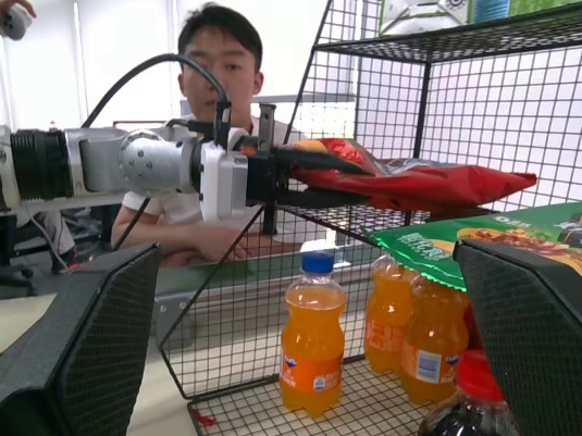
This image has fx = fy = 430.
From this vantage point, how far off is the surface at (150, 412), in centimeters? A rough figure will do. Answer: Depth: 41 centimeters.
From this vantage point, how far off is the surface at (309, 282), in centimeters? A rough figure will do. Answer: Depth: 41 centimeters.
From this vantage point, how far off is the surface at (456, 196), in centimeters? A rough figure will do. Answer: Depth: 32 centimeters.
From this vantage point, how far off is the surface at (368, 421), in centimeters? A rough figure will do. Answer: Depth: 42 centimeters.
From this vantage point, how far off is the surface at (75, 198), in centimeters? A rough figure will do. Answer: Depth: 35 centimeters.
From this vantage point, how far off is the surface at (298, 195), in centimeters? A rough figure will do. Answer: Depth: 36 centimeters.
